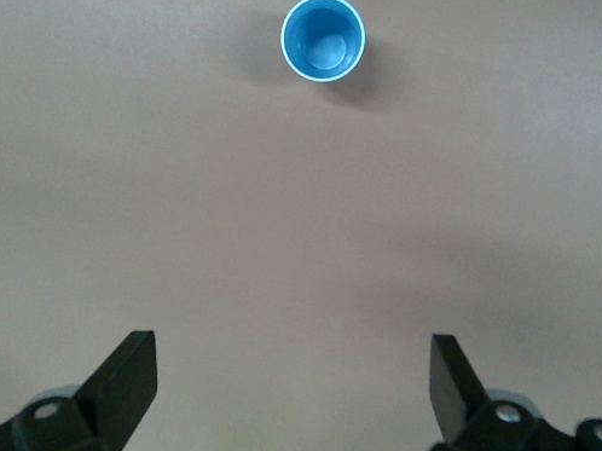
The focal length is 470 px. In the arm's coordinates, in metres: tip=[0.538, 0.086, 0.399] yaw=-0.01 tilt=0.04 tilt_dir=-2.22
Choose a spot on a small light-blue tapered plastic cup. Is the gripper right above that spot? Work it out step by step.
Small light-blue tapered plastic cup: at (323, 32)
Going straight down, the gripper lands at: (323, 174)
Offset right in the picture ~ 0.002 m
Offset up in the picture ~ 0.165 m
Picture right, in the arm's axes = (cos(yaw), sin(yaw)) = (cos(-0.01), sin(-0.01)) = (1.000, -0.010)
Picture up, in the arm's axes = (-sin(yaw), cos(yaw)) = (0.010, 1.000)
Move = offset right * picture right + offset up * picture up = 0.002 * (1.000, -0.010) + 0.165 * (0.010, 1.000) = (0.004, 0.165) m
Target = tip + move = (0.538, 0.086) + (0.004, 0.165) = (0.542, 0.251) m
Length of the move = sqrt(0.004**2 + 0.165**2) = 0.165 m
Lined up (within 0.02 m)? 0.165 >= 0.02, so no
